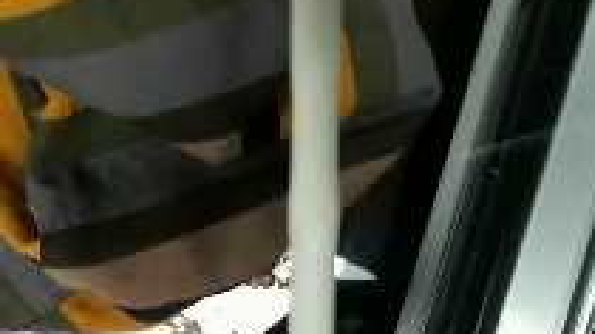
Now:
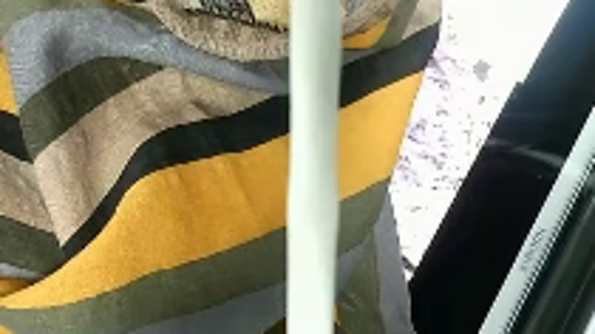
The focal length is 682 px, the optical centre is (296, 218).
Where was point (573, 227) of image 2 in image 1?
out of view
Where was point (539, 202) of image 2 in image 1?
out of view
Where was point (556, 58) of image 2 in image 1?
out of view
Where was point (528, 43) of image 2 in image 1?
out of view
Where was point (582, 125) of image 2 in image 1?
out of view
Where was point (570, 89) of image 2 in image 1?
out of view
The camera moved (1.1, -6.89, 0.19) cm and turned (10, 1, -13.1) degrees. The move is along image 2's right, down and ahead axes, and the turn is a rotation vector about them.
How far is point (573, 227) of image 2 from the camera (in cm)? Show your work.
In image 1: out of view, so can't triangulate
Estimated depth ≈ 31.2 cm
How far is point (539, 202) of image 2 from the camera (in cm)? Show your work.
In image 1: out of view, so can't triangulate
Estimated depth ≈ 31.1 cm
